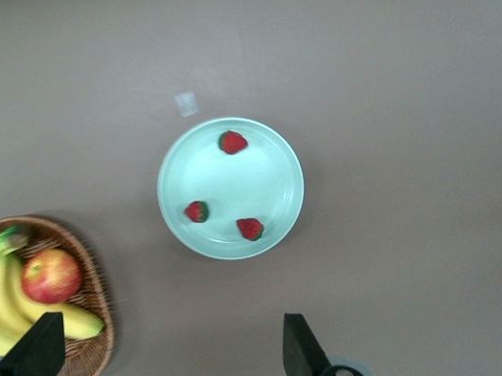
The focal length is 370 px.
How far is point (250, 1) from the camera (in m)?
0.49
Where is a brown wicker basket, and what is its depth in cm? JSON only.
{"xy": [98, 303], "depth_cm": 54.4}
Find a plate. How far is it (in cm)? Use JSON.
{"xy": [248, 182], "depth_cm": 52.3}
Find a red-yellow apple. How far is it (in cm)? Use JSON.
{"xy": [52, 276], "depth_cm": 48.9}
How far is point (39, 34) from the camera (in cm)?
50.8
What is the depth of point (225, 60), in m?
0.50
